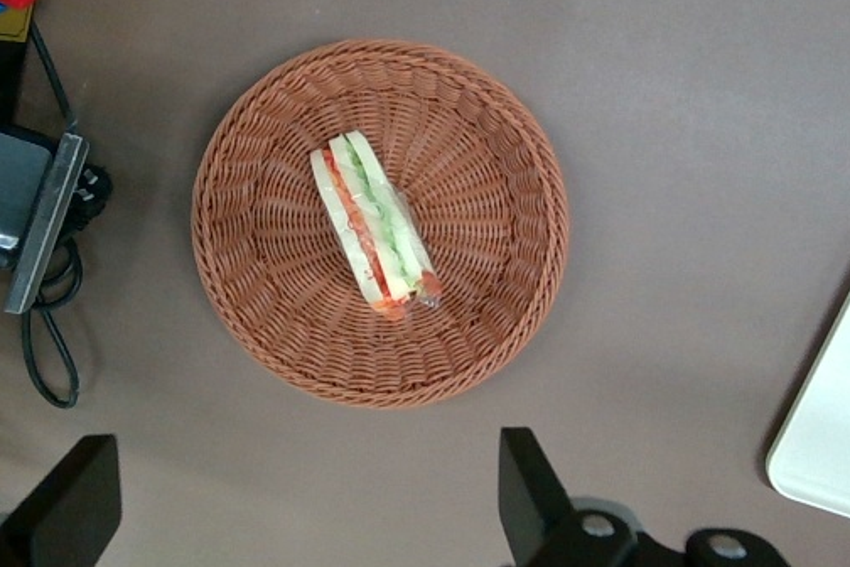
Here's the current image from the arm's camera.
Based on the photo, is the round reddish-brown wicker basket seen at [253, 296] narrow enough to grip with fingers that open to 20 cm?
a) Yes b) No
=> b
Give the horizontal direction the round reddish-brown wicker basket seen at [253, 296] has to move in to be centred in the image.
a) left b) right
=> b
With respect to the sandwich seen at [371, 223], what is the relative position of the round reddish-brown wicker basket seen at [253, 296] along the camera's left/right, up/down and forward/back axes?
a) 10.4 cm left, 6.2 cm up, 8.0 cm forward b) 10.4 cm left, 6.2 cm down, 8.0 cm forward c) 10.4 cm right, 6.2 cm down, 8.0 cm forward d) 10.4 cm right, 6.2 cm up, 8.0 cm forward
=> b
